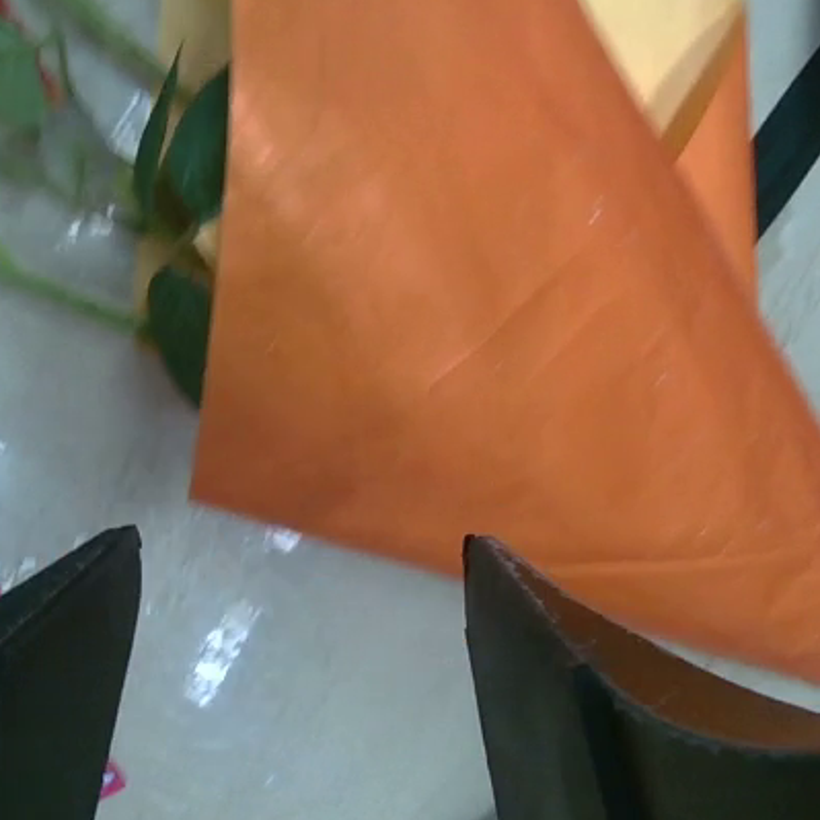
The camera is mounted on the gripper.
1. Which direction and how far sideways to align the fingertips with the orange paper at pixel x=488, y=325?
4.0 cm right to line up with the orange paper at pixel x=488, y=325.
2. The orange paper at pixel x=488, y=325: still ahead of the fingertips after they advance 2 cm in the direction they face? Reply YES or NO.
YES
